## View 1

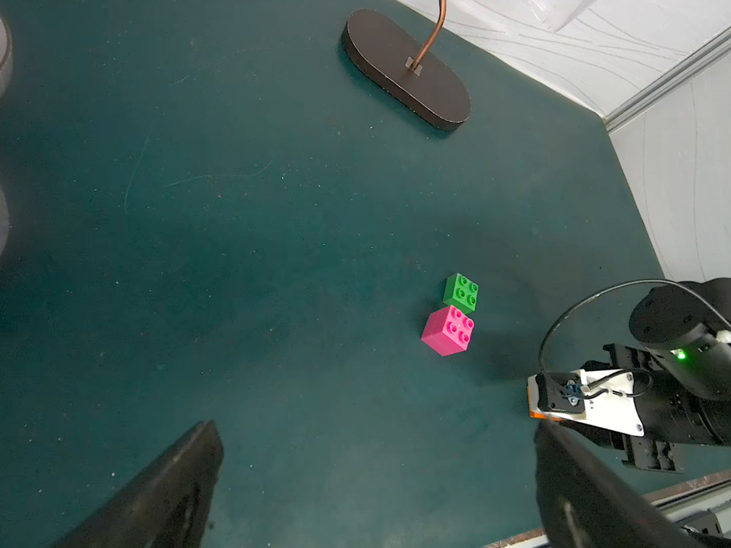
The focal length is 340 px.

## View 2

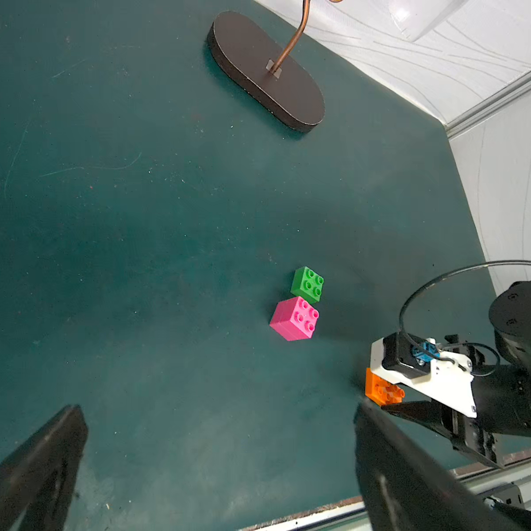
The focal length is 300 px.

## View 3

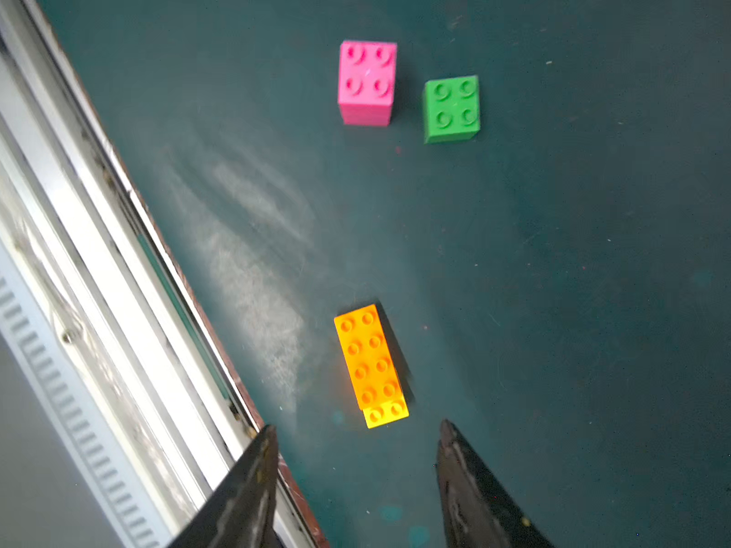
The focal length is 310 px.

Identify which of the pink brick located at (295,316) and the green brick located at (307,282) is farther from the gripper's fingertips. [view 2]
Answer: the green brick
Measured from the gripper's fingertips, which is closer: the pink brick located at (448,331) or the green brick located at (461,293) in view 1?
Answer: the pink brick
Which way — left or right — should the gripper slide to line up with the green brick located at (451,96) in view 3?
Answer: right
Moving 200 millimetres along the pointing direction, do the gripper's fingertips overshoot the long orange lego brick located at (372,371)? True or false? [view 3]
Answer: true
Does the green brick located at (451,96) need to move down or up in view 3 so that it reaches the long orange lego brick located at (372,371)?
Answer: down
